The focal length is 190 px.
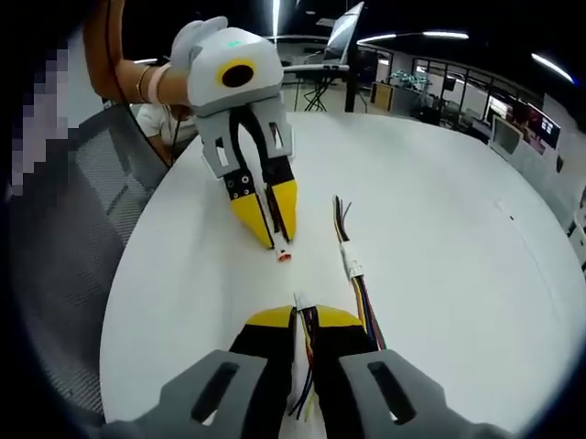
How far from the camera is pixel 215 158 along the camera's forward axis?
0.14 metres

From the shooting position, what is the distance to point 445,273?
0.14 meters

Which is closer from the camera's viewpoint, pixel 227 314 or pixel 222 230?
pixel 227 314

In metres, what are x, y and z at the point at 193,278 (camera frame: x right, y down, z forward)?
(-0.089, 0.048, 0.139)

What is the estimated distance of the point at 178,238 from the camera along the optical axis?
0.557 feet

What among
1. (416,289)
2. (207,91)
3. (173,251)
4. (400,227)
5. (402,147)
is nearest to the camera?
(207,91)

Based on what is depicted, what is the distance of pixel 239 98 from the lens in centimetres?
12.3

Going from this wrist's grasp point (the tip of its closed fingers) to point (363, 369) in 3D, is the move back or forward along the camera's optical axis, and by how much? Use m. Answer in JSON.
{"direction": "back", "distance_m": 0.080}

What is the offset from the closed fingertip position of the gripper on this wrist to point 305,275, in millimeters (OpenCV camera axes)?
(-7, -13, 17)

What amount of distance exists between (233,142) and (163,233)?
126mm

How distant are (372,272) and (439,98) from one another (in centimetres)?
538.0

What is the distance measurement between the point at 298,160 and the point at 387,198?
0.455ft

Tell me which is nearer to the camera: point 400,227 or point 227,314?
point 227,314

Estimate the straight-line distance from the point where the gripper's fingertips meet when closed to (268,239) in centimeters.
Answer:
6.0

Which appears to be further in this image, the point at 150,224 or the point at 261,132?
the point at 150,224

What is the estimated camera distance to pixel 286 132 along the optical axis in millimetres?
153

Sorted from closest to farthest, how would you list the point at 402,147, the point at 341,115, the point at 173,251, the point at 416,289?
1. the point at 416,289
2. the point at 173,251
3. the point at 402,147
4. the point at 341,115

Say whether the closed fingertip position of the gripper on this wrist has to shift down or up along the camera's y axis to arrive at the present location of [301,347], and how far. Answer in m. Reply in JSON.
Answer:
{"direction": "down", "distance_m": 0.029}

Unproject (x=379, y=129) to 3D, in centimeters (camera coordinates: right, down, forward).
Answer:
(20.2, -23.3, 41.9)

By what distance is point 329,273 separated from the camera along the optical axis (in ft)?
0.48

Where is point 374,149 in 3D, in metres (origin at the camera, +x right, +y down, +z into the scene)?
(0.138, -0.132, 0.319)

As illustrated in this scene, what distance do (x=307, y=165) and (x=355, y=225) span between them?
0.417ft

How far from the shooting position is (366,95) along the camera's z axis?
405.0 centimetres

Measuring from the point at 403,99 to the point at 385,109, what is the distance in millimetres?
573

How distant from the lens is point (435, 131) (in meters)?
0.51

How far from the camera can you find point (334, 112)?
1.694ft

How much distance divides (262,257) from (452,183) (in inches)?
12.78
